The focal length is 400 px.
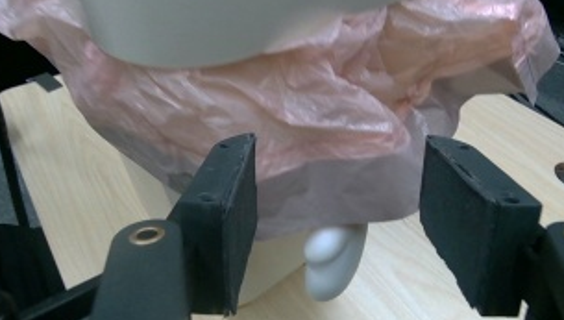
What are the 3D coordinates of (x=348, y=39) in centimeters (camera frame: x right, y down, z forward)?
(2.4, -4.3, 14.2)

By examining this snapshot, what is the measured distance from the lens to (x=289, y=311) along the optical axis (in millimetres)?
345

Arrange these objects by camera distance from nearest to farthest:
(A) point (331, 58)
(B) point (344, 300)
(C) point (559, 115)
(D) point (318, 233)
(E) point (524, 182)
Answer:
(A) point (331, 58), (D) point (318, 233), (B) point (344, 300), (E) point (524, 182), (C) point (559, 115)

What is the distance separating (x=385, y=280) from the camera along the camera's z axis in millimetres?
367

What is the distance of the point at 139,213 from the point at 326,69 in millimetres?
326

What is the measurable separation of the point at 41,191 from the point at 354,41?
40.7 cm

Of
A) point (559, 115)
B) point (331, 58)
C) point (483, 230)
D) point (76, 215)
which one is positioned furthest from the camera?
point (559, 115)

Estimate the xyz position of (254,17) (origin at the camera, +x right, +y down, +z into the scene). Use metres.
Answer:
(-0.008, -0.043, 0.120)

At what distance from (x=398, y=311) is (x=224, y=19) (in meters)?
0.309

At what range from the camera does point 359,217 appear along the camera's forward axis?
0.521ft

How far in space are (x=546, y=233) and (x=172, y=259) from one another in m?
0.062

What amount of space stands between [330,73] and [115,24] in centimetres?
7.0

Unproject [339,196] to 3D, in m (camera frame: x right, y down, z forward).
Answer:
(0.022, 0.014, 0.155)

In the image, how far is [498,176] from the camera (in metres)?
0.078

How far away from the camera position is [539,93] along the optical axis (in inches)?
66.04

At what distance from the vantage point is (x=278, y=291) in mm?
358

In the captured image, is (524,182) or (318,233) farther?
(524,182)

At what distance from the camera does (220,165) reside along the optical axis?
85 mm

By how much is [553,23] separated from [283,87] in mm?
2475

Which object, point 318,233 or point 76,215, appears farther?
point 76,215

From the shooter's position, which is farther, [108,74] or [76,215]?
[76,215]

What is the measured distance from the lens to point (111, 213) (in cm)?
41.3

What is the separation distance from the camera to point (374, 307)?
13.71 inches
